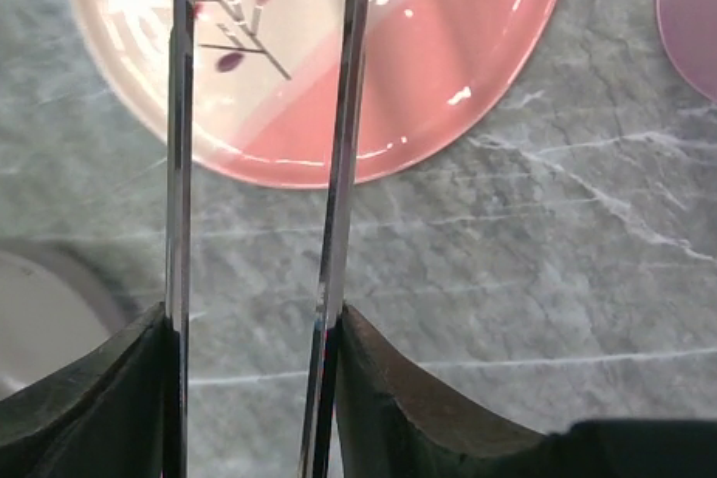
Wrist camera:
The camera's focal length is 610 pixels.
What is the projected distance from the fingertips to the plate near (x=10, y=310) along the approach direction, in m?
0.092
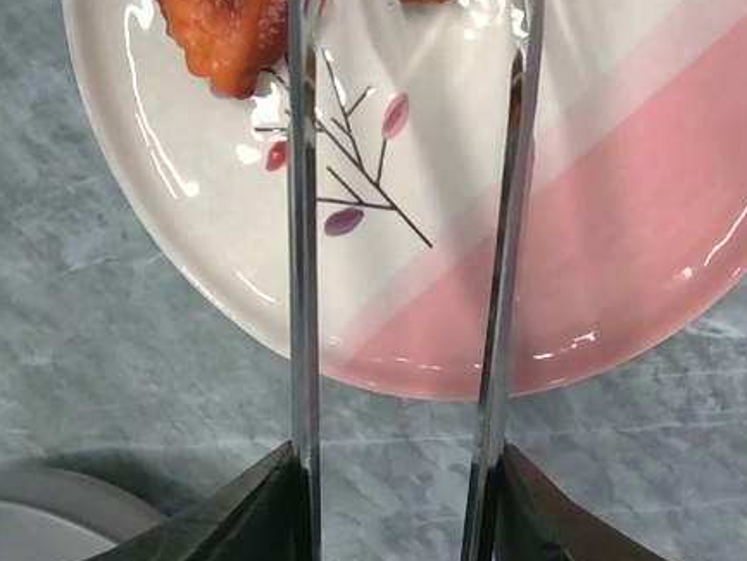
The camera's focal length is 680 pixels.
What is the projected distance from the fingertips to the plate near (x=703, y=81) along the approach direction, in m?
0.097
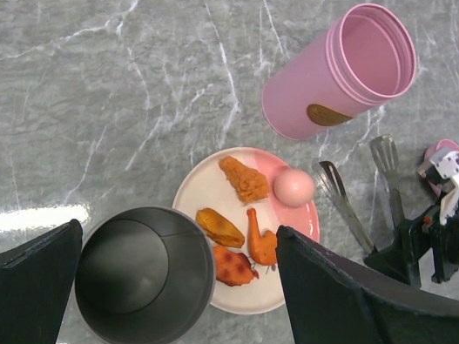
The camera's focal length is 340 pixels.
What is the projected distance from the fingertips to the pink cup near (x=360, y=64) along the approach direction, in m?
0.315
